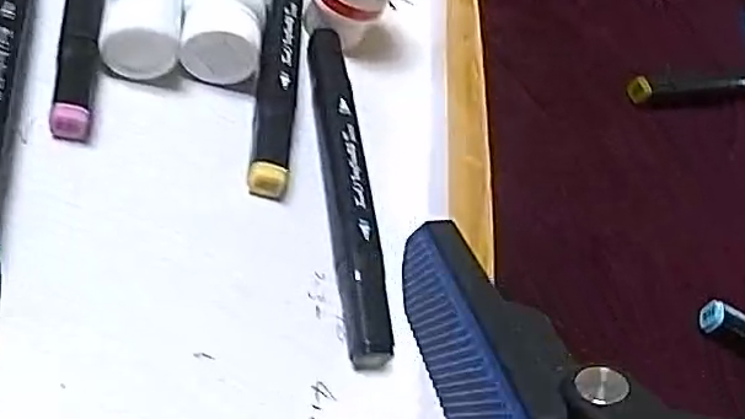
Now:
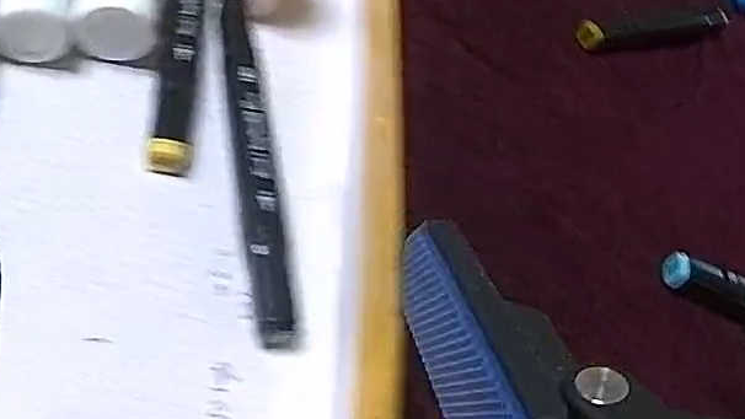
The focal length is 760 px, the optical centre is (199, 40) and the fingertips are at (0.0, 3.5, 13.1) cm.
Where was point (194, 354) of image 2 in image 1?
[294, 373]
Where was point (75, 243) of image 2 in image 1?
[180, 260]
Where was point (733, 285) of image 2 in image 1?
out of view
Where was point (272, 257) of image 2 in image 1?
[366, 283]
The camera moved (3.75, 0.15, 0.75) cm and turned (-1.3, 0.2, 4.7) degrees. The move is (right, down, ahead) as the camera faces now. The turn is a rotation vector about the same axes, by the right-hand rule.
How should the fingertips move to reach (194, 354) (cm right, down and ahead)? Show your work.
Match in image 1: (294, 373)
Lens distortion: too large to triangulate
Estimated depth ≈ 21.0 cm
Right of the camera ≈ -0.1 cm
Down from the camera ≈ 9.2 cm
Offset = (right, down, depth) - fingertips = (-0.1, 9.2, 21.0) - (0.0, 3.5, 13.1) = (-0.1, 5.7, 7.9) cm
Would closing now pinch that exact spot? no
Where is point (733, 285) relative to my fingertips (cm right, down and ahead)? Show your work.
Match in image 1: out of view, so can't triangulate
Estimated depth ≈ 25.2 cm
Right of the camera ≈ 22.7 cm
Down from the camera ≈ 10.4 cm
Offset = (right, down, depth) - fingertips = (22.7, 10.4, 25.2) - (0.0, 3.5, 13.1) = (22.7, 6.9, 12.1) cm
Would closing now pinch that exact spot? no
